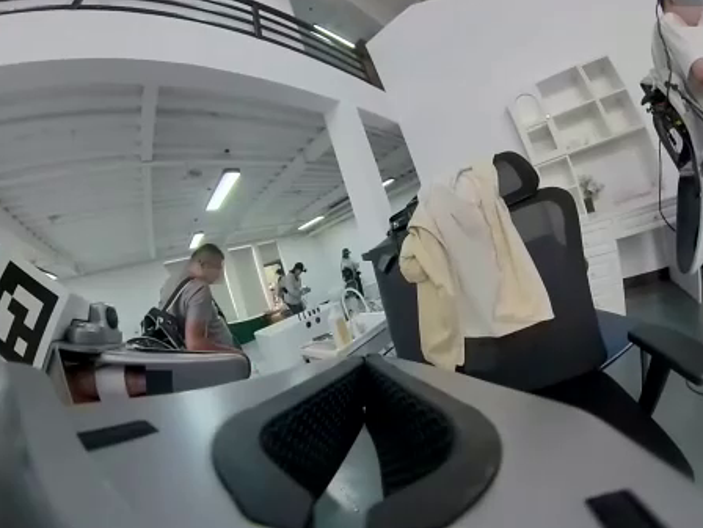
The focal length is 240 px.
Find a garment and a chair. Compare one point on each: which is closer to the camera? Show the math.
Garment: at (473, 256), depth: about 61.4 cm
Chair: at (571, 307), depth: about 50.9 cm
Depths: 50.9 < 61.4
Closer to the camera: chair
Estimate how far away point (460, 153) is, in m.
2.25
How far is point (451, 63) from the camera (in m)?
2.10
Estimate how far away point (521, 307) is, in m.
0.54
